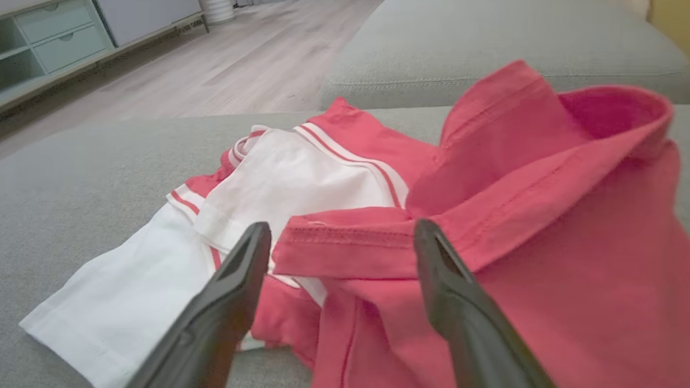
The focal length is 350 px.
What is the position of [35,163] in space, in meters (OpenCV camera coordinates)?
(-0.361, -0.036, 0.397)

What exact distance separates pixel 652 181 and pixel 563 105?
51mm

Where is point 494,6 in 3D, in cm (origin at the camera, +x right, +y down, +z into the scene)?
(28.3, -35.6, 68.2)

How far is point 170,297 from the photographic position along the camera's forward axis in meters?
0.187

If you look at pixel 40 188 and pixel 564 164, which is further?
pixel 40 188

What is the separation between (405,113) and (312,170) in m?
0.172

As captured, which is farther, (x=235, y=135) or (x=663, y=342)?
(x=235, y=135)

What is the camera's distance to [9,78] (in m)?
1.696

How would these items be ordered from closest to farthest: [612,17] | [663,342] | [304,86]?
[663,342]
[612,17]
[304,86]

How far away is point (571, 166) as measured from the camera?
12.8 centimetres

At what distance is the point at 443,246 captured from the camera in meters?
0.092

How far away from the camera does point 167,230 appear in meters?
0.232

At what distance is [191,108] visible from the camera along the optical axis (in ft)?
5.085

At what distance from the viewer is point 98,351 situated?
169mm

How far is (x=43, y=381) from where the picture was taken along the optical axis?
0.169m

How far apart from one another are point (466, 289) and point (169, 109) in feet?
5.750

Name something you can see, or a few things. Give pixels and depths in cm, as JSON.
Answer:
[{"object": "low pale-green media cabinet", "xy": [19, 45], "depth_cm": 167.1}]

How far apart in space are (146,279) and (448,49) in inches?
20.80
